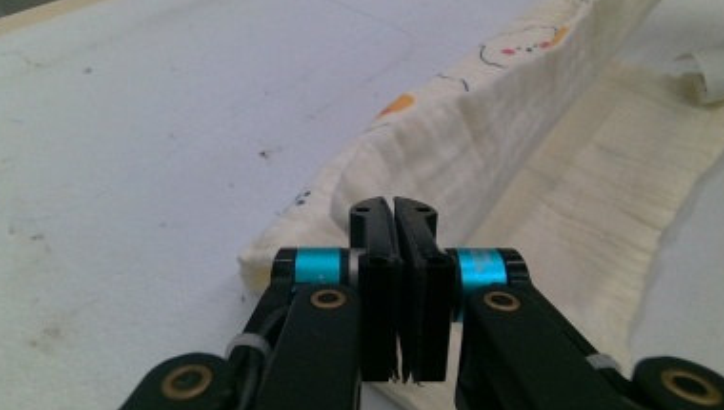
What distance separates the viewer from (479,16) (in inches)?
13.88

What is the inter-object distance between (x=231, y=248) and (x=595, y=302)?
0.16 m

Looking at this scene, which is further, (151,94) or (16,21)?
(16,21)

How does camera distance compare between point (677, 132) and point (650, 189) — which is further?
point (677, 132)

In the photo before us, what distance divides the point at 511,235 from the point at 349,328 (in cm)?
15.6

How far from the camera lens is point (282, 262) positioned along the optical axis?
0.09 meters

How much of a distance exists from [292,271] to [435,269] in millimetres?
29

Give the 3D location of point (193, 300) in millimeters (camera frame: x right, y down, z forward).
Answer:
(-71, 40, 170)

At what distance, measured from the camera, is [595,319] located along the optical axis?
17.4 centimetres

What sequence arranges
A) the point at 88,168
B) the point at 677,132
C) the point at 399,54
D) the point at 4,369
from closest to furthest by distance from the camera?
the point at 4,369 < the point at 88,168 < the point at 677,132 < the point at 399,54

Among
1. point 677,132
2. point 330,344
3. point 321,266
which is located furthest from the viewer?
point 677,132

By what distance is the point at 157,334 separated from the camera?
15.9cm

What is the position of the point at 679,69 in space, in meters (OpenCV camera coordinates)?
(0.231, -0.099, 0.309)

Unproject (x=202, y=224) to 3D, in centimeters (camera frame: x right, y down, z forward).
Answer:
(-7.7, 0.9, 19.6)

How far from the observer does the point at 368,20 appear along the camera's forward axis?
1.119 feet

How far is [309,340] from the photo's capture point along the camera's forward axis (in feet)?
0.20

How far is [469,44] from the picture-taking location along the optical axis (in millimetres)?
319

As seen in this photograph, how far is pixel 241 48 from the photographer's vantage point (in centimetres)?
30.4

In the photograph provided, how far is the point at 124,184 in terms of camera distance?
8.31 inches

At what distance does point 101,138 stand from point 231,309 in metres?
0.14

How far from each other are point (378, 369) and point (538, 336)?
0.03 m

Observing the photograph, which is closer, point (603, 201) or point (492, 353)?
point (492, 353)

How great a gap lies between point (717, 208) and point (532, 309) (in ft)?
0.71
